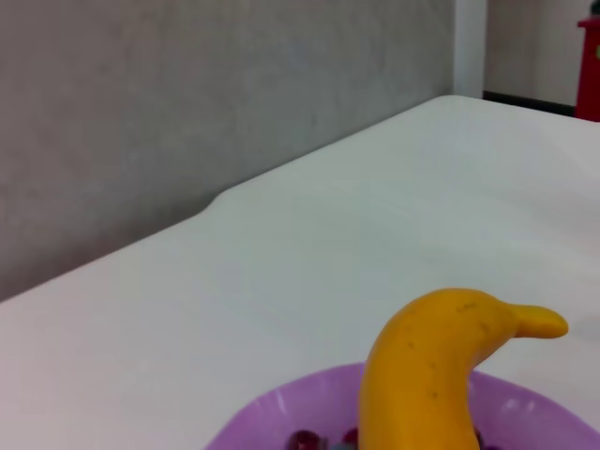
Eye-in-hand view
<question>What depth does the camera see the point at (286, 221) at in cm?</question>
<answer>56.3</answer>
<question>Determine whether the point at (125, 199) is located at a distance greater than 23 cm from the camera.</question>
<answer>Yes</answer>
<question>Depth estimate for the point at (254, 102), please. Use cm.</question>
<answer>61.9</answer>
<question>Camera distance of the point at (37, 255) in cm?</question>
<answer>54.0</answer>
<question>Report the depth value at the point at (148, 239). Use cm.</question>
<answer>57.1</answer>
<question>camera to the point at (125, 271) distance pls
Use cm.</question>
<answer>52.6</answer>
